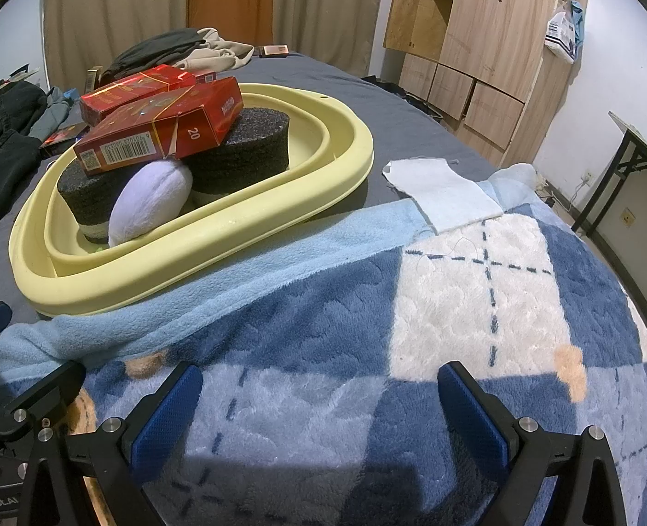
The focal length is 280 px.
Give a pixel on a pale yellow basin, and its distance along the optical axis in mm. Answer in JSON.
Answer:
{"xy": [207, 244], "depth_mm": 103}

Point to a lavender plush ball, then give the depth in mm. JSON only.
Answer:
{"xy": [152, 198], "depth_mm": 105}

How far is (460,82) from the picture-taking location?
4.346ft

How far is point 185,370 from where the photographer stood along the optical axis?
0.288 ft

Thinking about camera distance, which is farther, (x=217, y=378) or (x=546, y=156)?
(x=546, y=156)

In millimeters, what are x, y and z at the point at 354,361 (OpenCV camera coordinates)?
(11, 34, 95)

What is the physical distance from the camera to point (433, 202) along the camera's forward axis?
154 mm

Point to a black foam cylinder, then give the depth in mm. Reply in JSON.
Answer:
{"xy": [244, 147], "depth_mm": 127}

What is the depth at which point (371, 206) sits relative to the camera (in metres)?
0.144

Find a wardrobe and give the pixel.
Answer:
(478, 60)

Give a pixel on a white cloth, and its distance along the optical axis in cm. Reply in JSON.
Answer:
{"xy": [441, 189], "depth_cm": 16.5}

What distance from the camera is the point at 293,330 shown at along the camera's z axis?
0.346 feet

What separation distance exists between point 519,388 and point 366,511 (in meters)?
0.073

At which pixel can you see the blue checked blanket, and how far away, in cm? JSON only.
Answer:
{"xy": [455, 290], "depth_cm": 11.5}

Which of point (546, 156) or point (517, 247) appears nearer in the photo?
point (517, 247)

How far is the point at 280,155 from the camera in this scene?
0.147 metres

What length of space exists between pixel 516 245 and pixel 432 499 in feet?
0.450

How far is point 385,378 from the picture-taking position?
0.297ft

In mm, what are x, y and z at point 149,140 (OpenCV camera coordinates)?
(-79, -58, 105)

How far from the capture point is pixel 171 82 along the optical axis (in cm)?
15.9

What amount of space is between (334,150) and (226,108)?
70mm

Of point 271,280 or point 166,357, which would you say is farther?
point 271,280

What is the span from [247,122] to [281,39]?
186.7cm
